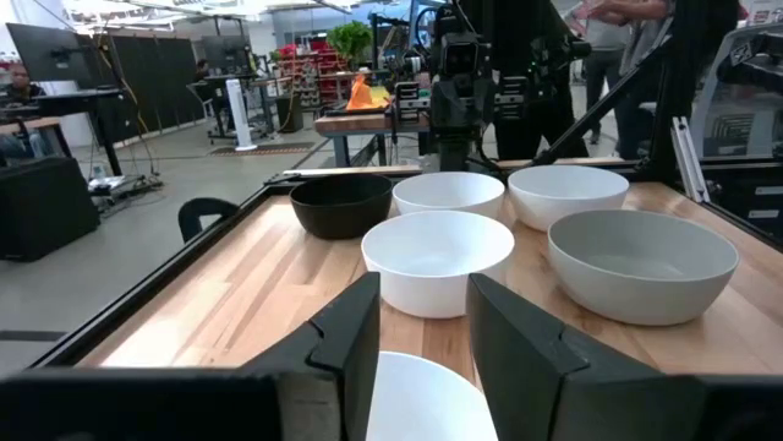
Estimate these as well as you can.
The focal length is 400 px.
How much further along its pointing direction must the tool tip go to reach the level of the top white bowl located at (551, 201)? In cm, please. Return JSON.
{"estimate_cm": 39.2}
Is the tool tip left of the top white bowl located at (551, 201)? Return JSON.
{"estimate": true}
